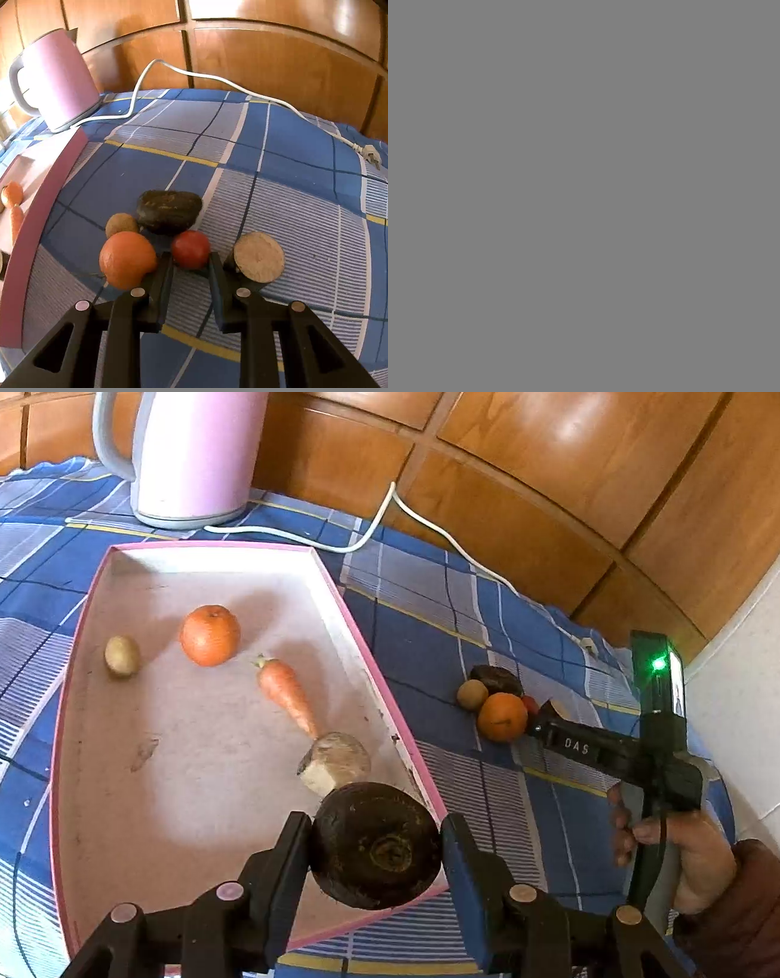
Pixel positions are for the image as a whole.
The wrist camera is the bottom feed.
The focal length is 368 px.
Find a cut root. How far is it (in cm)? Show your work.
Position in the image: (334, 762)
Edges: (298, 777), (364, 749)
Size in the image = √((364 - 298)² + (777 - 749)²) = 72 px
Real size ≈ 3.7 cm
Distance from the camera = focal length · real size / size in the image = 368 · 3.7 / 72 = 18.9 cm
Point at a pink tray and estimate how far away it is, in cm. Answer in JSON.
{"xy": [219, 746], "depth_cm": 18.7}
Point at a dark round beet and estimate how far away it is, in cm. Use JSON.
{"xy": [376, 846], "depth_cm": 10.2}
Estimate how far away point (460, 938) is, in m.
0.171
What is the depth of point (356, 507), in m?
0.469
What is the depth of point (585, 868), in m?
0.238
